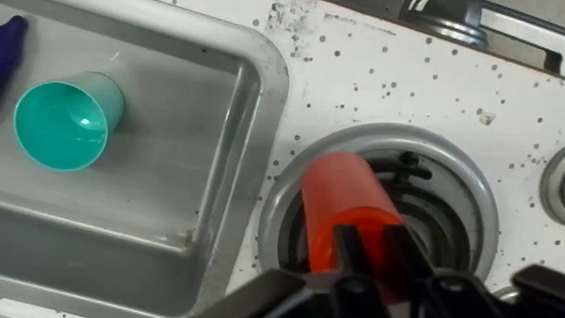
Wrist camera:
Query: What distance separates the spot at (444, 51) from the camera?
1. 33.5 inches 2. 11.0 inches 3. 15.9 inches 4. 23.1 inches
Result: 2
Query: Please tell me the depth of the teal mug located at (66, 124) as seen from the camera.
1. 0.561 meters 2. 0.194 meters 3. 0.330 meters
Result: 3
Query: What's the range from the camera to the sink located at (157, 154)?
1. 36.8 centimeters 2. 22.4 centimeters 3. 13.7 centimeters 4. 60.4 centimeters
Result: 1
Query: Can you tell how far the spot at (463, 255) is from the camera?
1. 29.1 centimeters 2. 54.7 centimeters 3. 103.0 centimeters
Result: 1
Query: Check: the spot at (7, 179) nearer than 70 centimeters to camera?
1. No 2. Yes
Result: 2
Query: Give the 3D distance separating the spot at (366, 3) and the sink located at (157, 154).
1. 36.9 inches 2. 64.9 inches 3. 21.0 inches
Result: 3
